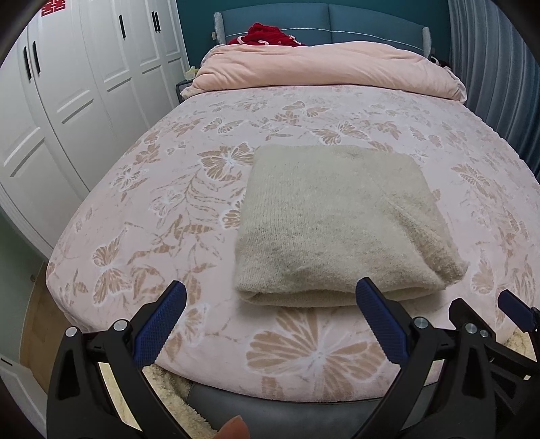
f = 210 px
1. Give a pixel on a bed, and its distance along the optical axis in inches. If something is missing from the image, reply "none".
x=142, y=209, 12.9 in
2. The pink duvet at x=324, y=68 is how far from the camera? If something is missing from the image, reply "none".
29.8 in.
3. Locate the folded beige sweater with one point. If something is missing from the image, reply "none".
x=338, y=223
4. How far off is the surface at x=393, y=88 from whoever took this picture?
32.2 in.
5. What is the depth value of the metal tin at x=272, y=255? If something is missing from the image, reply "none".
none
